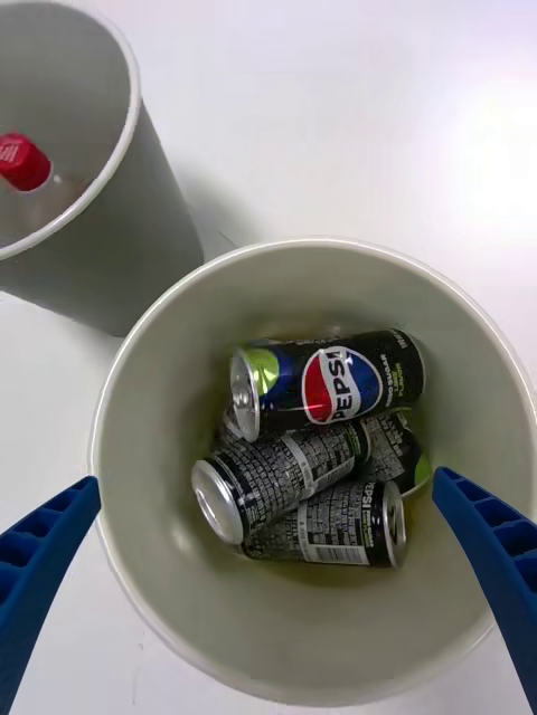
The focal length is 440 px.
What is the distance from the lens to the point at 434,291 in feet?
0.70

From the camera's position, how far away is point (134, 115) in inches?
10.26

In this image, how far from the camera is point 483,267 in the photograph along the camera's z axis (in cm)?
44.1

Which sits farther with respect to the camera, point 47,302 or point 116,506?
point 47,302

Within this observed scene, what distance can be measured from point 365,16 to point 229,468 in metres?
0.59

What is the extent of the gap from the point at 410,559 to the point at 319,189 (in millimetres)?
389

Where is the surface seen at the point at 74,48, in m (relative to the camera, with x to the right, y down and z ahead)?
(-0.134, -0.221, 0.306)

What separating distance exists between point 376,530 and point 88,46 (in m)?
0.37

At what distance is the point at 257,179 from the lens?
0.51 meters

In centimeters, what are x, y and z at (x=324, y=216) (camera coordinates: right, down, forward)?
(6.7, -15.9, 48.3)

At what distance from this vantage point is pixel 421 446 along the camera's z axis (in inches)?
12.31

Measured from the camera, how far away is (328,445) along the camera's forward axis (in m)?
0.27

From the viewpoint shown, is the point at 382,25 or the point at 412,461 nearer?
the point at 412,461

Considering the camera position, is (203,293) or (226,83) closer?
(203,293)

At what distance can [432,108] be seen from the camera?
49.4cm

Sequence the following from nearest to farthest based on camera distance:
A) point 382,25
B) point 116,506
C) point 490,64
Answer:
point 116,506 < point 490,64 < point 382,25

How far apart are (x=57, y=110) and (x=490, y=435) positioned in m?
0.39

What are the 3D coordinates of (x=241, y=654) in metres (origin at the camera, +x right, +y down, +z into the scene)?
(-0.010, 0.130, 0.192)

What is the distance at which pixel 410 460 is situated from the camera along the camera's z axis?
303 millimetres

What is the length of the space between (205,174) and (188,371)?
0.33 m

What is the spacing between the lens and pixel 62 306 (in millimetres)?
362

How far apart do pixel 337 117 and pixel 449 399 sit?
39.6cm

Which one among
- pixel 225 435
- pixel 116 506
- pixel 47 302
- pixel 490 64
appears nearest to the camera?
pixel 116 506
